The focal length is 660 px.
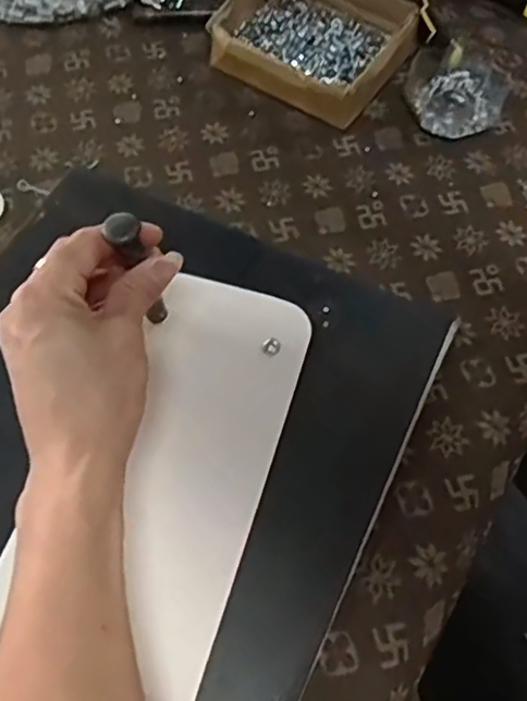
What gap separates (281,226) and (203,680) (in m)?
0.290

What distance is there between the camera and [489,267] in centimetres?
46.1

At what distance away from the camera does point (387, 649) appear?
1.167 ft

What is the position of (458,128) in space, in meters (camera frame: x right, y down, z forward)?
(0.152, -0.172, 0.508)

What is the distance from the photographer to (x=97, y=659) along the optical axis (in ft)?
0.906

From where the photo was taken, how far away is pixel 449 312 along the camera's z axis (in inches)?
17.50

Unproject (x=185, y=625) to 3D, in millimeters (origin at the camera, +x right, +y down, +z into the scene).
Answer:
(-40, 141, 347)

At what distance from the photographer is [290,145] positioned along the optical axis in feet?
1.655

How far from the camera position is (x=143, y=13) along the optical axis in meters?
0.553

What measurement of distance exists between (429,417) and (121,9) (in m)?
0.430

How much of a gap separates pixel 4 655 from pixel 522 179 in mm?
449

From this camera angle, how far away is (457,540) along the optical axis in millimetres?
387

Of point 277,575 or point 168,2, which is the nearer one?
point 277,575

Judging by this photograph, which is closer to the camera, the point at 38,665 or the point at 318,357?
the point at 38,665

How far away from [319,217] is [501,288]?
136mm

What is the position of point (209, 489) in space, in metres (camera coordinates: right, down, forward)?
(-0.030, 0.078, 0.380)

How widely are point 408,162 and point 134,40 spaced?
0.833ft

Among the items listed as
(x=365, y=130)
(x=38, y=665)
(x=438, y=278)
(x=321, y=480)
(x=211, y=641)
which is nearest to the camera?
(x=38, y=665)

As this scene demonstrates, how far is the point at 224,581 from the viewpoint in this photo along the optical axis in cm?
35.8

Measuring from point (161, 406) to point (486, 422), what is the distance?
0.199m

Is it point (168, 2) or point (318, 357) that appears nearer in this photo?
point (318, 357)

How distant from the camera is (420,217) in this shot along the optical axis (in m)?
0.477

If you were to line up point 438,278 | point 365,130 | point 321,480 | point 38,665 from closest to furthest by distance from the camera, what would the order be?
1. point 38,665
2. point 321,480
3. point 438,278
4. point 365,130
